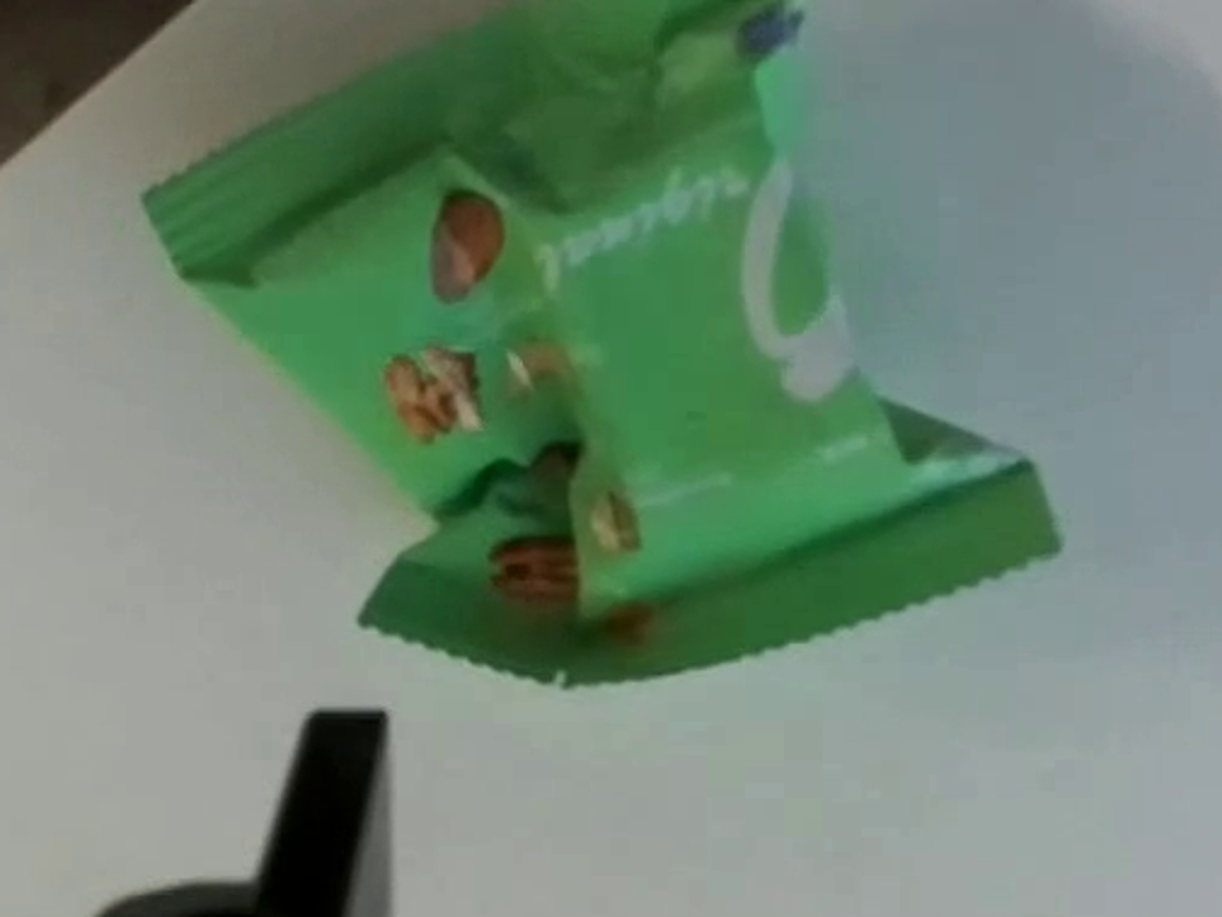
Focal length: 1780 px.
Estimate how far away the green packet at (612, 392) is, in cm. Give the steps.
Real span ≈ 8.5 cm
Edges: (459, 33), (726, 658)
Apparent span = √((726 - 459)² + (658 - 33)²) = 680 px
Depth = focal length × real span / apparent span = 1780 × 8.5 / 680 = 22.2 cm
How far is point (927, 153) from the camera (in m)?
0.23
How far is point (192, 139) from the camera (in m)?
0.25
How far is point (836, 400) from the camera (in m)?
0.21
